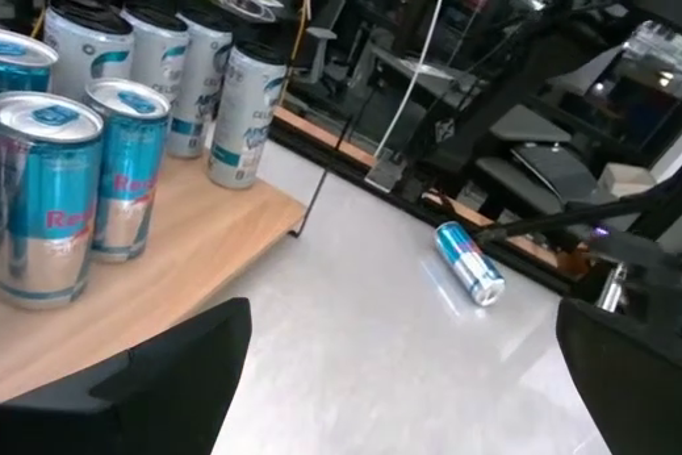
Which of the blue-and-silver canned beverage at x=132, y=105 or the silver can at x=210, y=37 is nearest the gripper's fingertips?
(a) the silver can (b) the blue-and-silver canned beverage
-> b
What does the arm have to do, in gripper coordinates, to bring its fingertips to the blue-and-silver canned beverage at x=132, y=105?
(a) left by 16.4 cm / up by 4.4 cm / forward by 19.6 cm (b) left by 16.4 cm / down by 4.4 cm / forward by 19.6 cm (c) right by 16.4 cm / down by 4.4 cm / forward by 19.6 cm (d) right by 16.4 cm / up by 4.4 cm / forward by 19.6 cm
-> a
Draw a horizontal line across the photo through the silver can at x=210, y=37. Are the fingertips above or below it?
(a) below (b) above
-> a
